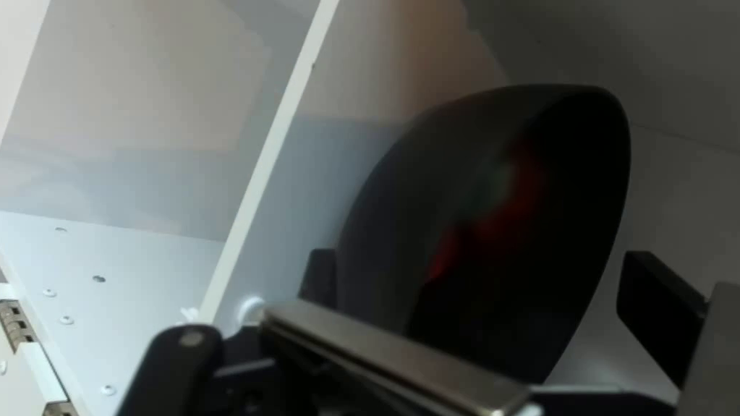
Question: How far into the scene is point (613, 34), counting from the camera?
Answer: Somewhere near 23.5cm.

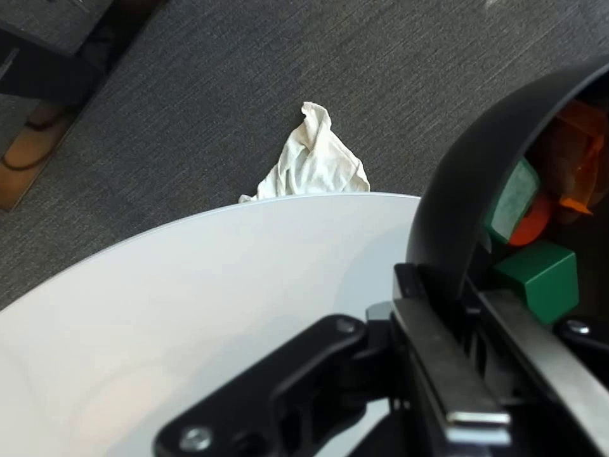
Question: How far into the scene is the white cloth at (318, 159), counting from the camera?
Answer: Somewhere near 115.5cm.

